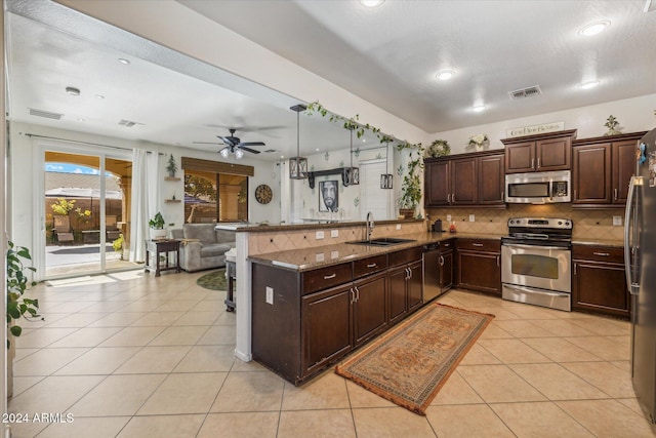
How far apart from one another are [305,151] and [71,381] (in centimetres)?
599

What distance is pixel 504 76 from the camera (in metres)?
3.21

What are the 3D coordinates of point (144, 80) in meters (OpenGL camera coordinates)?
(-2.15, 1.62, -3.37)

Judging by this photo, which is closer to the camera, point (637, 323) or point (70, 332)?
point (637, 323)

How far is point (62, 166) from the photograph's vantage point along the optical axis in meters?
5.49

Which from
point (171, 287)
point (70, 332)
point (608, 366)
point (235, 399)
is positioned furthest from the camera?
point (171, 287)

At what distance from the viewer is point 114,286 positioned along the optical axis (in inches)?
192

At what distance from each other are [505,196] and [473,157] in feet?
2.64

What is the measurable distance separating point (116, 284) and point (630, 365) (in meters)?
6.65

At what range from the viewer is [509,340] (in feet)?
9.49

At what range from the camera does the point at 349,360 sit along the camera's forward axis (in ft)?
8.15

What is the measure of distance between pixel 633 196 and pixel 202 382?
3.47 metres

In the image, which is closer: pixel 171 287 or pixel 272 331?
pixel 272 331

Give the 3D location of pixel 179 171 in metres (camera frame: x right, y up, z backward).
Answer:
(-3.54, 1.13, -6.87)

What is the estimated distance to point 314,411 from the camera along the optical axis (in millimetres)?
1879

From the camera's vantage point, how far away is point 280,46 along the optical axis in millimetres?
2598

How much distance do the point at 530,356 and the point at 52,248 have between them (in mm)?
7550

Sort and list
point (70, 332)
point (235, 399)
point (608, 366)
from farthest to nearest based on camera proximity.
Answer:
1. point (70, 332)
2. point (608, 366)
3. point (235, 399)

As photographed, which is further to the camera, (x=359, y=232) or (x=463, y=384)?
(x=359, y=232)

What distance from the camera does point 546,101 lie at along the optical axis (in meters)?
3.89

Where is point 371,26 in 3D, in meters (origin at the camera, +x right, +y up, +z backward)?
(0.35, 1.56, -2.32)

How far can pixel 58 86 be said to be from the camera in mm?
3572

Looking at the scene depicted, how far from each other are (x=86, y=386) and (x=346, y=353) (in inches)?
78.4
